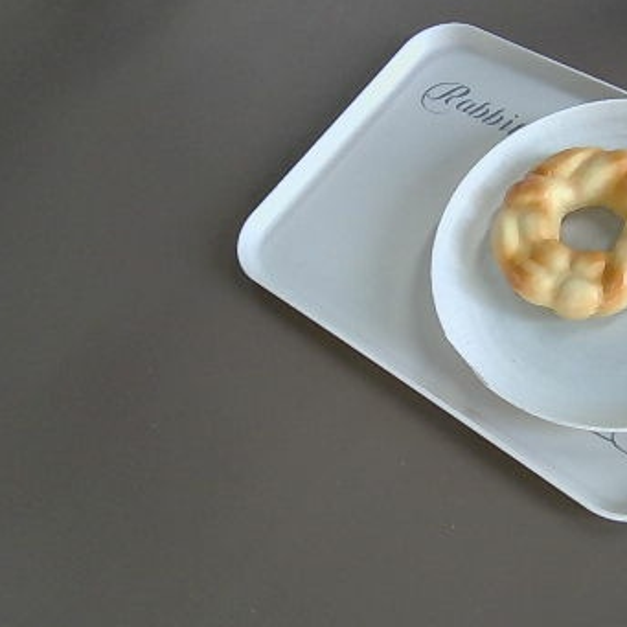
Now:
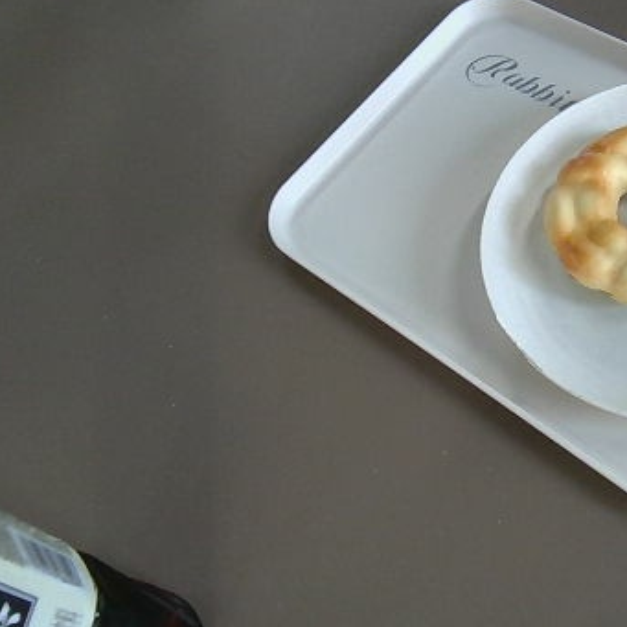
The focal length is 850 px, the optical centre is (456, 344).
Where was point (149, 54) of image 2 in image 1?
[127, 93]
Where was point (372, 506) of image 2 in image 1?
[336, 516]
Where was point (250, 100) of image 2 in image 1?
[221, 134]
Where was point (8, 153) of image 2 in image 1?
out of view
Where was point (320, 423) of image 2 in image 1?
[288, 440]
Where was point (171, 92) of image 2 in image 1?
[148, 129]
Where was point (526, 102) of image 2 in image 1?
[478, 126]
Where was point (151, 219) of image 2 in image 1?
[130, 252]
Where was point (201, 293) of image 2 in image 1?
[177, 320]
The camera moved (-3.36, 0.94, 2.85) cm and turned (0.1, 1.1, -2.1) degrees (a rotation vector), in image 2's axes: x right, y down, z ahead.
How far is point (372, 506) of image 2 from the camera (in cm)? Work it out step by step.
Match in image 1: (336, 516)
Lens distortion: small
With the camera's turn undone = (336, 516) rotated by (-0.1, -1.1, 2.1) degrees = (313, 513)
Disparity in x = 313 - 372 = -59 px
Pixels from centre = 313 - 456 = -143 px
Depth = (focal length * move right - pixels from centre * move ahead) / disparity = (850 * (-3.36) - (-143) * 2.85) / (-59) = (-2856 - (-407.55)) / (-59) = -2448.45 / (-59) = 41.5 cm
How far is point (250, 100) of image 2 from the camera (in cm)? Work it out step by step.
Match in image 1: (221, 134)
Lens distortion: small
With the camera's turn undone = (221, 134) rotated by (-0.1, -1.1, 2.1) degrees = (211, 126)
Disparity in x = 211 - 250 = -39 px
Pixels from centre = 211 - 456 = -245 px
Depth = (focal length * move right - pixels from centre * move ahead) / disparity = (850 * (-3.36) - (-245) * 2.85) / (-39) = (-2856 - (-698.25)) / (-39) = -2157.75 / (-39) = 55.3 cm
